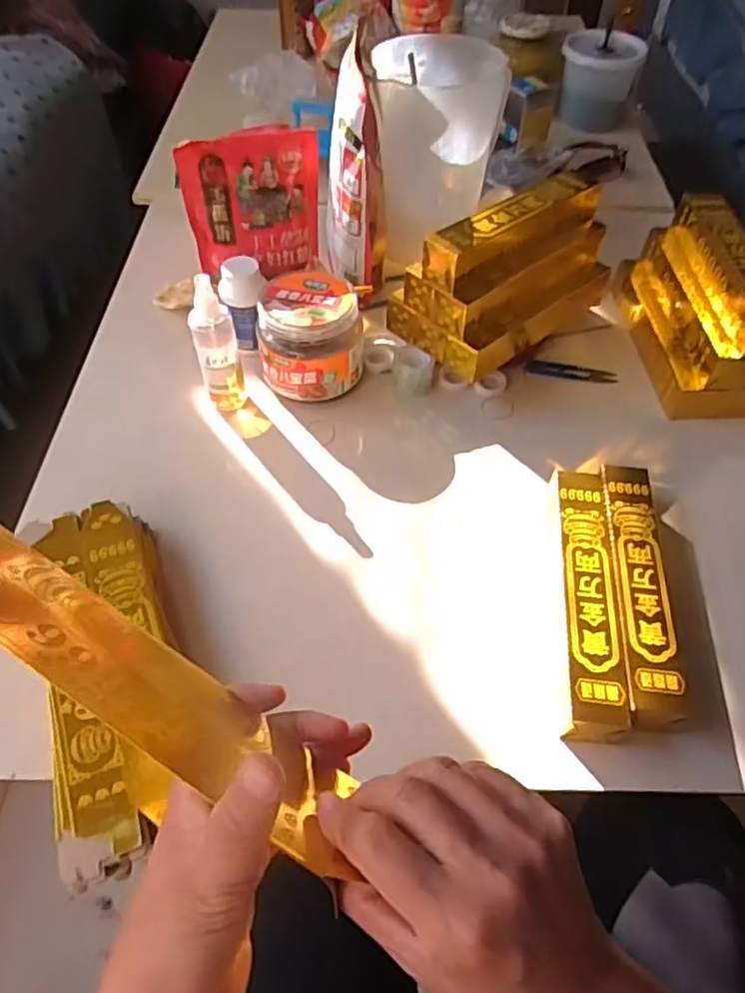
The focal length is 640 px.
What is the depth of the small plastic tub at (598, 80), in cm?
105.4
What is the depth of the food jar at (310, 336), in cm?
68.6
